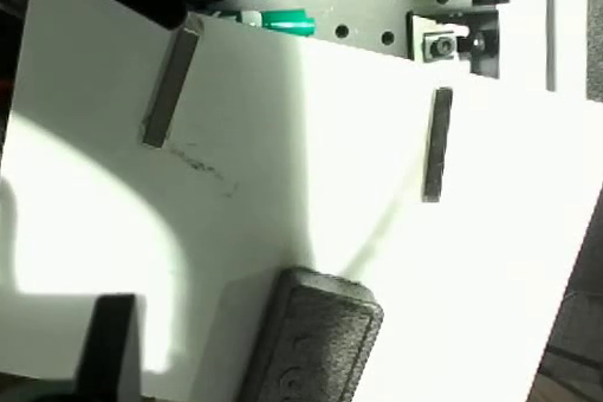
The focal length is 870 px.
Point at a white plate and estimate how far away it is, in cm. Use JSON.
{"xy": [484, 305], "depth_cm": 46.6}
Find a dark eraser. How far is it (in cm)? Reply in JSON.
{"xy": [299, 387], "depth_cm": 44.0}
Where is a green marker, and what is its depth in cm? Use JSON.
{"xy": [285, 21], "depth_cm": 44.9}
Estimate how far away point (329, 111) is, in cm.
42.9
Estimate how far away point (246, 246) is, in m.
0.45
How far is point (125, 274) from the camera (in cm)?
44.5
